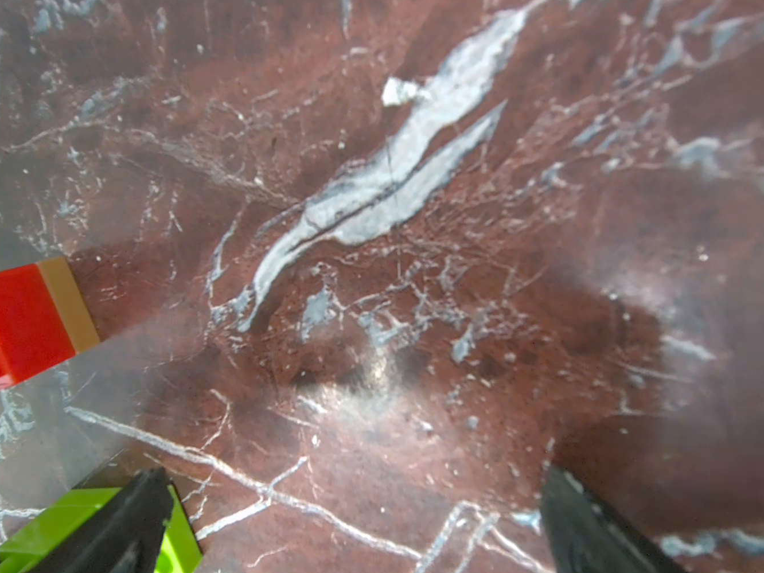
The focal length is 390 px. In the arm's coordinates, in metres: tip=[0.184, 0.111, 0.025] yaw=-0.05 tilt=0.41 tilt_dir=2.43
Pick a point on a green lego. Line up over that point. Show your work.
Green lego: pixel (182, 544)
Where the gripper would land: (375, 439)
Offset right in the image ≈ -0.074 m
Offset up in the image ≈ -0.059 m
Image right, in the arm's axes = (cos(yaw), sin(yaw)) = (cos(-0.05), sin(-0.05)) = (0.999, -0.050)
Image up, in the arm's axes = (-sin(yaw), cos(yaw)) = (0.050, 0.999)
Move = offset right · image right + offset up · image up = -0.074 · (0.999, -0.050) + (-0.059) · (0.050, 0.999) = (-0.077, -0.055) m
Target = tip + move = (0.184, 0.111) + (-0.077, -0.055) = (0.107, 0.056) m
Length of the move = √((-0.077)² + (-0.055)²) = 0.095 m
Lined up before moving (within 0.02 m)? 0.095 ≥ 0.02, so no
